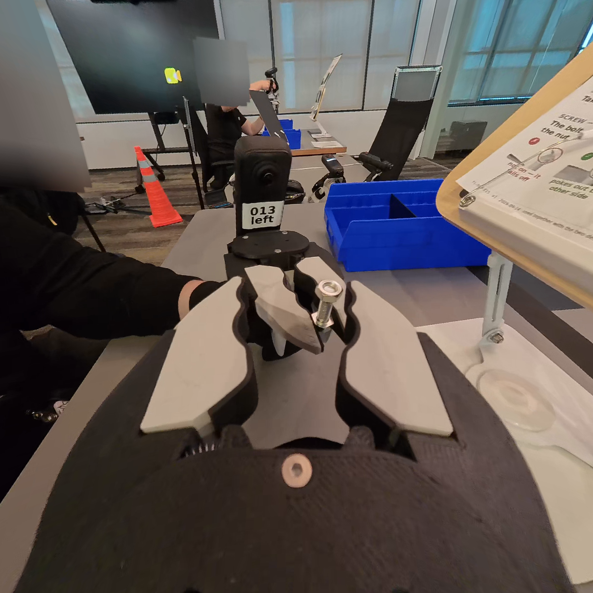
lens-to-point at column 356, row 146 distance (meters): 4.68
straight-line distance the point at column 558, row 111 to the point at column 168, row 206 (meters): 2.94
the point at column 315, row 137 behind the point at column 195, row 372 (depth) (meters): 2.10
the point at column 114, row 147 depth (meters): 4.24
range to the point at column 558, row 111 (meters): 0.20
